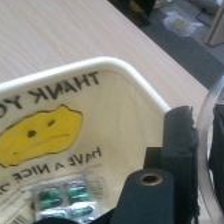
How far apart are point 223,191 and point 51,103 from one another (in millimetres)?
213

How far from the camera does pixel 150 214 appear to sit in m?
0.059

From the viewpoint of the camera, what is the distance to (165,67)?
0.519m

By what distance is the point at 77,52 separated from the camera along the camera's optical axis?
19.82 inches

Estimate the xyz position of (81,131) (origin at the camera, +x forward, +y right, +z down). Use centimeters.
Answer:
(32.2, -2.9, 2.0)

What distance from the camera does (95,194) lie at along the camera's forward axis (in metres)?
0.335

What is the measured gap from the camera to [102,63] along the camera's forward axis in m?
0.269

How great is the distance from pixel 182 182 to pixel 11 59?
17.00 inches

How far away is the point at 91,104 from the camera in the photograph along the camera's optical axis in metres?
0.304

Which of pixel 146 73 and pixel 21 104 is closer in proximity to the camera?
pixel 21 104

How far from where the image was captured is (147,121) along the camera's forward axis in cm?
26.8

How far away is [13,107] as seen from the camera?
25.5 centimetres

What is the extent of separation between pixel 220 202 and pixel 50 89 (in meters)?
0.203

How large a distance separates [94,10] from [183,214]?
569mm

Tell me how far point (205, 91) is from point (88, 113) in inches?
10.45

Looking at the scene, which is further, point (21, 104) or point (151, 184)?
point (21, 104)

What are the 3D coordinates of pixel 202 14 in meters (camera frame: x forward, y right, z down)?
(1.992, 0.628, -0.681)

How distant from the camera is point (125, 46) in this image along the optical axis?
1.767 feet

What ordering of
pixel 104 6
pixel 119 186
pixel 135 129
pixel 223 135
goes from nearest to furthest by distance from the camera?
pixel 223 135
pixel 135 129
pixel 119 186
pixel 104 6

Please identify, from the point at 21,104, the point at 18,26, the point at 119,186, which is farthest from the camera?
the point at 18,26

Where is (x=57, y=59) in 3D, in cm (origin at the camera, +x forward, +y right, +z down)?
(48.3, -8.1, -8.0)

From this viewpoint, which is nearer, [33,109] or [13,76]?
[33,109]
